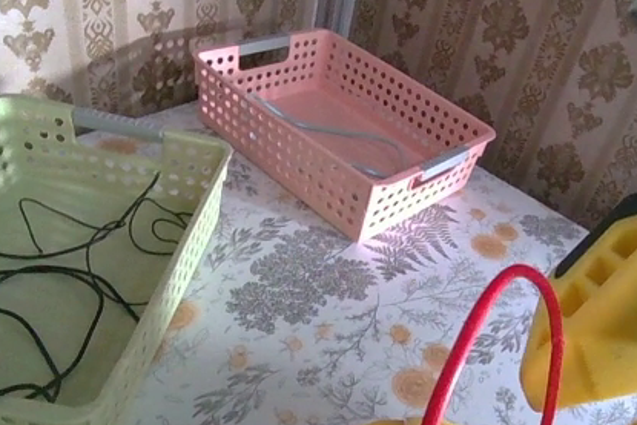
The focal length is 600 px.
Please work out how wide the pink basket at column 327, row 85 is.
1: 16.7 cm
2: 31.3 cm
2
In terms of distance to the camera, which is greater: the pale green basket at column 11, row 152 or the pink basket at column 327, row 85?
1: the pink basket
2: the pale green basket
1
